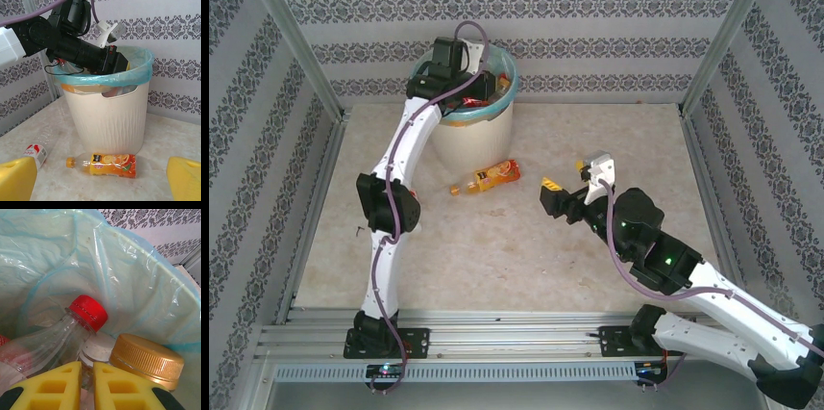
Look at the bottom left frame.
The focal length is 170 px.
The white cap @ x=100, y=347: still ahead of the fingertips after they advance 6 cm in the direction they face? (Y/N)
N
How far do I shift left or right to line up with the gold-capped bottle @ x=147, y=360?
My estimate is 29 mm to the right.
